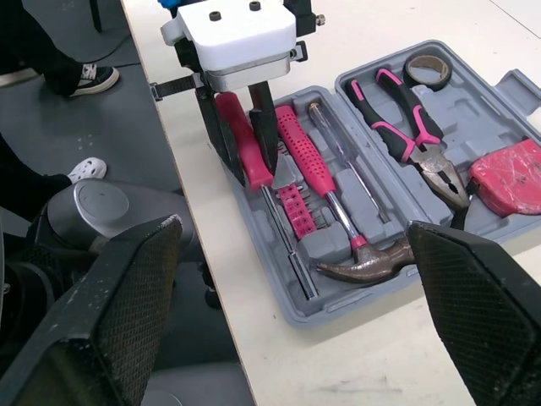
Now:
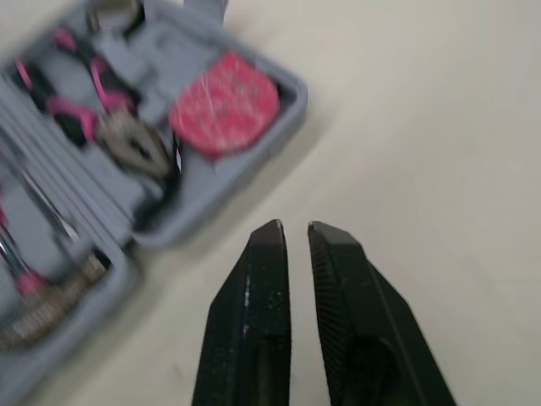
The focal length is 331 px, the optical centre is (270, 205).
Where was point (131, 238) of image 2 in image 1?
hidden
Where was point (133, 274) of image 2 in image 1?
hidden
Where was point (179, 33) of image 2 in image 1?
[480, 106]
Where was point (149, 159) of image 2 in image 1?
[455, 192]
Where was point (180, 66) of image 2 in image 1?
[480, 132]
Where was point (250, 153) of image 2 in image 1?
[533, 216]
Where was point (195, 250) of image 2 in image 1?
hidden
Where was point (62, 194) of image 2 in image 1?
[390, 192]
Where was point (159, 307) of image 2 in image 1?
hidden
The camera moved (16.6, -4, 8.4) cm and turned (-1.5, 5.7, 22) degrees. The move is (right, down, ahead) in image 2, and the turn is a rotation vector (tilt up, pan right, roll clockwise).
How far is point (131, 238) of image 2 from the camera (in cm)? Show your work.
Same point in image 1: hidden, so can't triangulate
Depth by eye ~ 16.4 cm
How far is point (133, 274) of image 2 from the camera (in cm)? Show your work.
Same point in image 1: hidden, so can't triangulate
Depth by eye ~ 16.3 cm
